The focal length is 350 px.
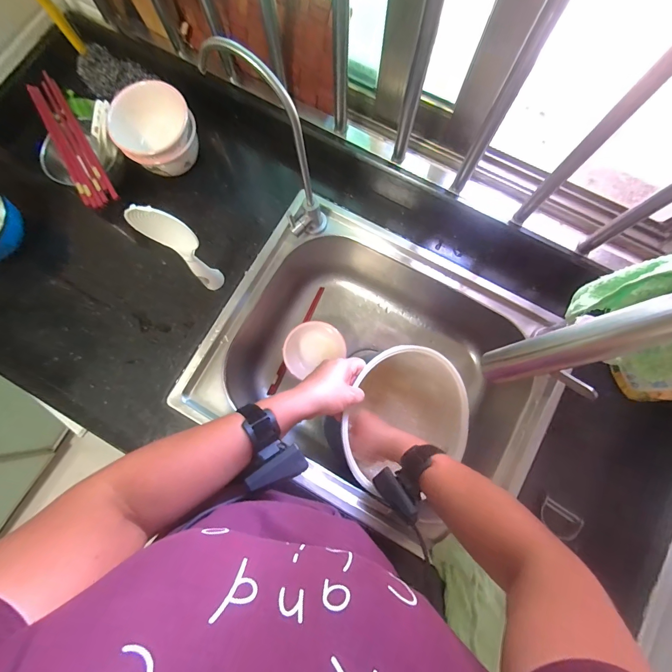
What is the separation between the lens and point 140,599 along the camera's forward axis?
0.182m

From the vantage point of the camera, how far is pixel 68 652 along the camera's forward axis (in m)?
0.159

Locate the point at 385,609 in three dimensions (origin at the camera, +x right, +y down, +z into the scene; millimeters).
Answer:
(29, 160, 203)

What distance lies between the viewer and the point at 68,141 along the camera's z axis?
520mm

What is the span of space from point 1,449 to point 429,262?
1.322m

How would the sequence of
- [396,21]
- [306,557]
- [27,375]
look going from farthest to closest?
1. [27,375]
2. [396,21]
3. [306,557]

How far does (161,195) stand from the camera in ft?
1.915

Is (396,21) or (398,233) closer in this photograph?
(396,21)

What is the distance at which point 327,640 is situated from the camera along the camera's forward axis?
186 millimetres

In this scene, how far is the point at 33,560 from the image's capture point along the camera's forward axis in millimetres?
230

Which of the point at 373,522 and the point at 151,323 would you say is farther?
the point at 151,323

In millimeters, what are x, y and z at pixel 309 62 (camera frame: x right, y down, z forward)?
(-38, -383, 488)

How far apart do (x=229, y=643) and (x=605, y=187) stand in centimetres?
76.7

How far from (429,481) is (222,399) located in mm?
315

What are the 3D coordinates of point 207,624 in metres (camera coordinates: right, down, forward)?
(-0.066, 0.148, 0.178)

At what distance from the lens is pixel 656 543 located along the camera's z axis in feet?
1.369

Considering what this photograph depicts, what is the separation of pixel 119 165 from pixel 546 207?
2.166ft

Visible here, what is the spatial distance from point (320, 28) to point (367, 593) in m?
0.607

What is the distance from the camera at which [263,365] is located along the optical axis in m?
0.674

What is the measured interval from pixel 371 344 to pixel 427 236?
255mm

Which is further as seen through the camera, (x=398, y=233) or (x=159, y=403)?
(x=398, y=233)

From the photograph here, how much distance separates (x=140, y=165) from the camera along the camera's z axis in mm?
541

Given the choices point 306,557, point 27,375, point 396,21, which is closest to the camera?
point 306,557
